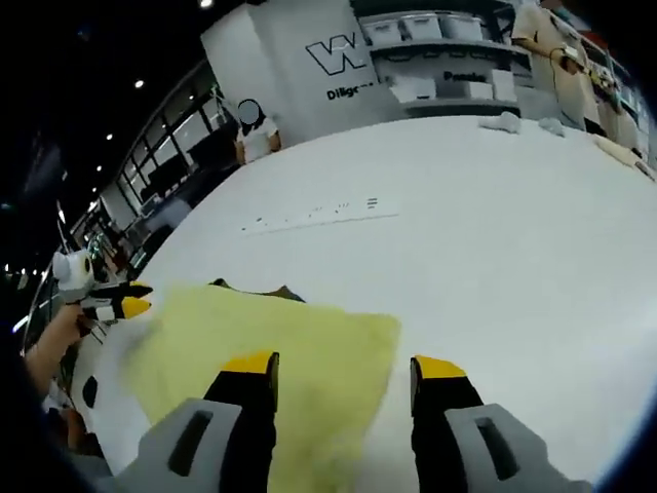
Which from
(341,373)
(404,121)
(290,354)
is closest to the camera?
(341,373)

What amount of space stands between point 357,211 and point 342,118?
2280 millimetres

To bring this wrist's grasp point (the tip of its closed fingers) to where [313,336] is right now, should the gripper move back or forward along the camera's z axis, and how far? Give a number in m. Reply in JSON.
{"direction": "forward", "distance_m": 0.034}

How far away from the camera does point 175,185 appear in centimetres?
205.2

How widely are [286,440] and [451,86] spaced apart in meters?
2.630

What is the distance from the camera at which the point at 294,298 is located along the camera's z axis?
201 millimetres

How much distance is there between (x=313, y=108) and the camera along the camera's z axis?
1.985m

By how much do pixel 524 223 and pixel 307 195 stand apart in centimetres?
33.3

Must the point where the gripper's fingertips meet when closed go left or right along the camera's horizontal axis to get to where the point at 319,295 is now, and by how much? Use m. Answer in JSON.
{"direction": "left", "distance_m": 0.030}

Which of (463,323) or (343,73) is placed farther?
(343,73)

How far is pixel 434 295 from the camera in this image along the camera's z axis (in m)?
0.160

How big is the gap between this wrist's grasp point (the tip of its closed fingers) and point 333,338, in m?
0.033

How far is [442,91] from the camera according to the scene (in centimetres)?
156.7

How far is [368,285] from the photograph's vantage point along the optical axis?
190 millimetres

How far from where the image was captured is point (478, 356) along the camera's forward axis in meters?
0.113

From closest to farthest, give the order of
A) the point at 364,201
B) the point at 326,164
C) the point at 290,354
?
the point at 290,354 < the point at 364,201 < the point at 326,164

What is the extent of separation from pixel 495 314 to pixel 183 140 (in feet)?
14.918

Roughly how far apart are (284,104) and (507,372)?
2.502 m

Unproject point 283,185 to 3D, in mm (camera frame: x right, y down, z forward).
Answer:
(-127, -163, 457)

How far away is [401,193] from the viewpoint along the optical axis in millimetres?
280

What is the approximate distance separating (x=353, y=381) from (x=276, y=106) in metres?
2.391

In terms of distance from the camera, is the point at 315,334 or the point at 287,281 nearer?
the point at 315,334

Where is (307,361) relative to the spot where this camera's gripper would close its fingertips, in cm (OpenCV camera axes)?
(-3.6, 2.1, 2.0)

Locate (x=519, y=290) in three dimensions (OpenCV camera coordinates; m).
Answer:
(0.146, 0.026, 0.131)

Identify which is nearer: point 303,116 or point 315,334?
point 315,334

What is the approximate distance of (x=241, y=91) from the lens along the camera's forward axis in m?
1.616

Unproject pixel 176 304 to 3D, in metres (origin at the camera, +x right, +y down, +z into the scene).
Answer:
(-0.258, 0.073, 0.264)
